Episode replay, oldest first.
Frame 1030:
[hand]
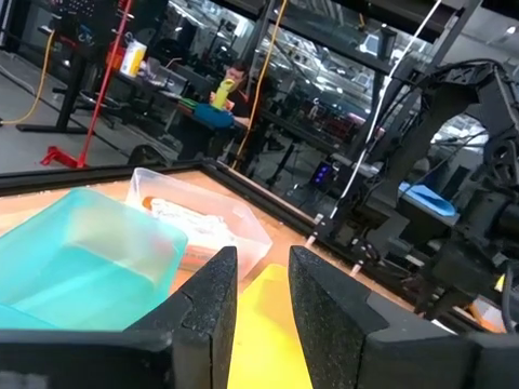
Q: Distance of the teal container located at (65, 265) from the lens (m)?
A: 0.3
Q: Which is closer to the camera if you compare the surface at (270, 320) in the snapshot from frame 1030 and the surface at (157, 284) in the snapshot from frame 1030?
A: surface at (157, 284) in the snapshot from frame 1030
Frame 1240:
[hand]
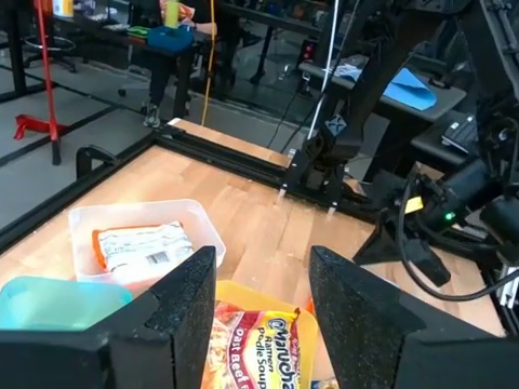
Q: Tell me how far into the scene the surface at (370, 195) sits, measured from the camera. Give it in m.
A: 0.8
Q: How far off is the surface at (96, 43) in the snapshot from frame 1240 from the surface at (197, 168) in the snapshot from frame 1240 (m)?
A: 3.3
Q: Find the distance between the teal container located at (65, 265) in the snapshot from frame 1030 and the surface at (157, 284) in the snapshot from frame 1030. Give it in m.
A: 0.1
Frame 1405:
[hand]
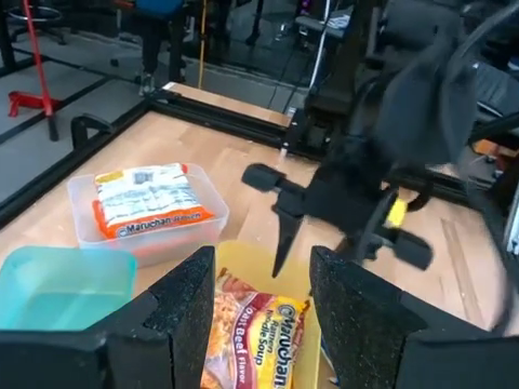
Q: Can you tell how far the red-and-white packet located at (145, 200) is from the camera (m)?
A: 0.4
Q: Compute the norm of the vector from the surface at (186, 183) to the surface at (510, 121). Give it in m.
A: 0.5
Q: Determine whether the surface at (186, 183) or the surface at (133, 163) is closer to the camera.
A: surface at (186, 183)
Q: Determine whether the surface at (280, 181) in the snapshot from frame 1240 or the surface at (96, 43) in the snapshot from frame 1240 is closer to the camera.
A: surface at (280, 181) in the snapshot from frame 1240
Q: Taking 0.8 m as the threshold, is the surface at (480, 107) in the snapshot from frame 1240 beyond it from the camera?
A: no
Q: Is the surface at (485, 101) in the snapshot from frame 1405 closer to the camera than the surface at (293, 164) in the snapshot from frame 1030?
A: yes
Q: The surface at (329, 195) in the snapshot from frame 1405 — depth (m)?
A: 0.3
